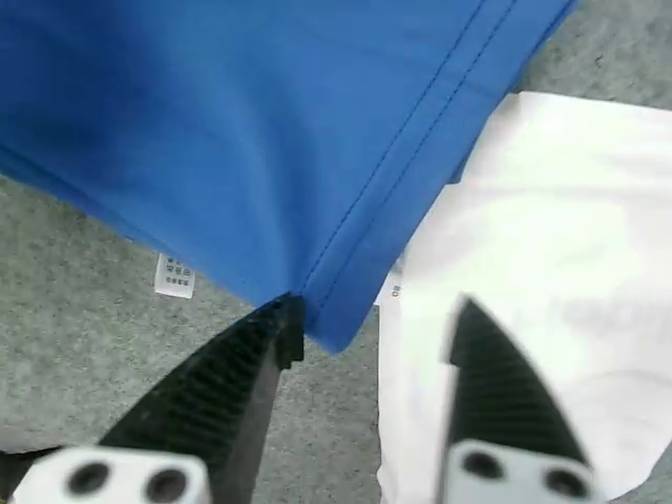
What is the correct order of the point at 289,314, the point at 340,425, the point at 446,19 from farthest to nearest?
1. the point at 340,425
2. the point at 446,19
3. the point at 289,314

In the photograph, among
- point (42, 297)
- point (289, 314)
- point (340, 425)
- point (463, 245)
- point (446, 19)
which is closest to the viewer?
point (289, 314)

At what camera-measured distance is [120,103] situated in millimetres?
172

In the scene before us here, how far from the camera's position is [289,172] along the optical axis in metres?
0.169

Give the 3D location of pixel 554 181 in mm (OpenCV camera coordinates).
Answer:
(86, -25, 183)

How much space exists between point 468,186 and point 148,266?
0.138m

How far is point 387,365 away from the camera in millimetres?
217

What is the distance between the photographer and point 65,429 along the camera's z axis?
24.5cm

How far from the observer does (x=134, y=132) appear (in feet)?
0.574

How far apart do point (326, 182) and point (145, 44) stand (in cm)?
7.7

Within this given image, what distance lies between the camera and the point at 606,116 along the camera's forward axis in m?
0.175

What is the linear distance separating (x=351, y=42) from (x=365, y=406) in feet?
0.556

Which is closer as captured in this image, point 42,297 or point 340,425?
point 42,297

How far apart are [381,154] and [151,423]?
11.1cm

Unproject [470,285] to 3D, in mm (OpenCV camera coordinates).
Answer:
(59, 16, 198)

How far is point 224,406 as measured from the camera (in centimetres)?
9.2

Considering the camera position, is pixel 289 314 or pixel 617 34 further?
pixel 617 34

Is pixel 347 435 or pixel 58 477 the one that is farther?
pixel 347 435

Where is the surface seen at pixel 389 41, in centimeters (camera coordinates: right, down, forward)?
(2.0, -6.7, 15.8)

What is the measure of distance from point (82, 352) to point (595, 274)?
0.233 meters

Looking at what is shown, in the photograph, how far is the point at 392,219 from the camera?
0.539 feet

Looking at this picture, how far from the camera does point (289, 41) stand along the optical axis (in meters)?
0.160

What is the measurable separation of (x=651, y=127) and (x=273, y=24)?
14.1cm
